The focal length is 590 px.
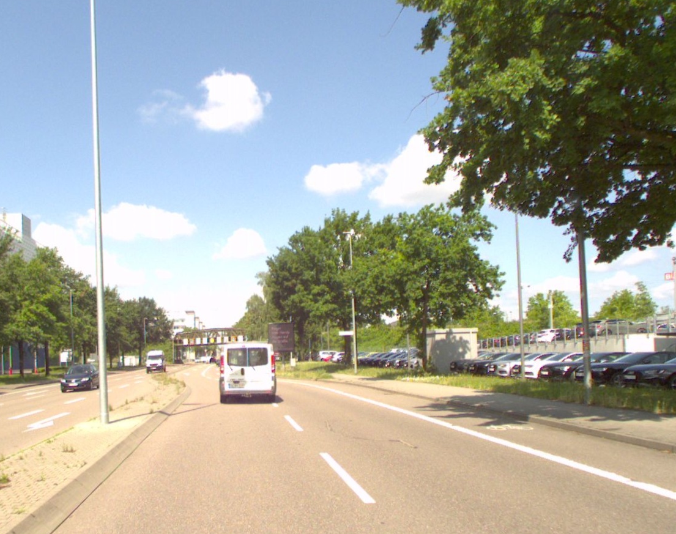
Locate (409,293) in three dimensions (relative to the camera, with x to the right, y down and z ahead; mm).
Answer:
(3158, 1372, 29960)

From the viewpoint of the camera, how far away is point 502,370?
30.5 meters

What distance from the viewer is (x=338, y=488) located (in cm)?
669

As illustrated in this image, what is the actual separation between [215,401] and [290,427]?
816 cm

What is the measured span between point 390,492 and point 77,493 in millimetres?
3459

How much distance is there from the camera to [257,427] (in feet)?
40.7

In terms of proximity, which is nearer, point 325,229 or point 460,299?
point 460,299

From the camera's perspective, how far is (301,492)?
646 cm

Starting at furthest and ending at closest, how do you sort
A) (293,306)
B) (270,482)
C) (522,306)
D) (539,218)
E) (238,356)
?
1. (293,306)
2. (522,306)
3. (238,356)
4. (539,218)
5. (270,482)

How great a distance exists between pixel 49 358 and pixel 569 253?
65.4m

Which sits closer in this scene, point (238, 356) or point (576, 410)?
point (576, 410)

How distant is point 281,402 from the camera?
64.1 feet

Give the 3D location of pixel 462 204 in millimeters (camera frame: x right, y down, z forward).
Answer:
(2629, -1307, 14637)

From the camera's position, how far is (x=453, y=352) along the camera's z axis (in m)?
37.1

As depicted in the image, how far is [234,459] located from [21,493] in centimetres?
359

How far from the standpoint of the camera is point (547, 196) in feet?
49.2

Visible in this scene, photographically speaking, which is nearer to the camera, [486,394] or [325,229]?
[486,394]

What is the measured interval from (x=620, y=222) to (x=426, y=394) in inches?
316

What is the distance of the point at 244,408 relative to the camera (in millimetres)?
17135

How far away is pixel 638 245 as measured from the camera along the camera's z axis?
1828 cm

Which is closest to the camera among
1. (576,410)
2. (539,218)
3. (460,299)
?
(576,410)

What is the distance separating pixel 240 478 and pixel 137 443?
3.29 m

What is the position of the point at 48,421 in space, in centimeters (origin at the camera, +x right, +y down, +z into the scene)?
(-769, 401, 1428)
